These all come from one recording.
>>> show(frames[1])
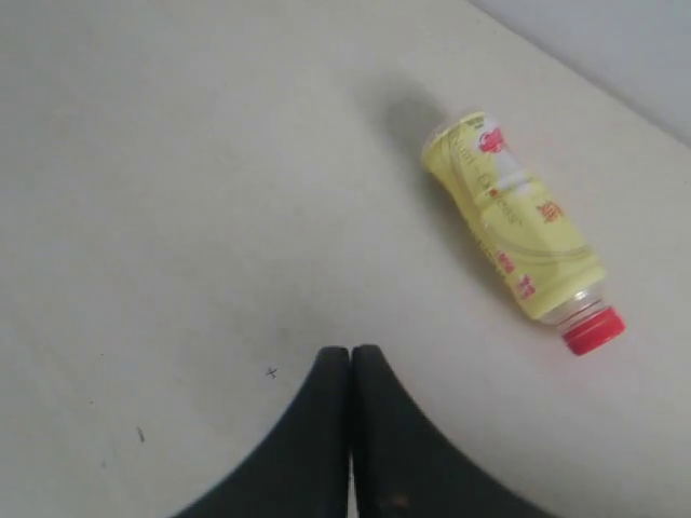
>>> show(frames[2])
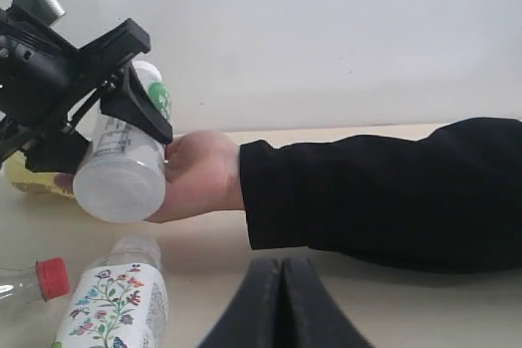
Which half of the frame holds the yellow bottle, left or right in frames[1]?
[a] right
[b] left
a

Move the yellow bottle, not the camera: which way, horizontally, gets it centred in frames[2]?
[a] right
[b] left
a

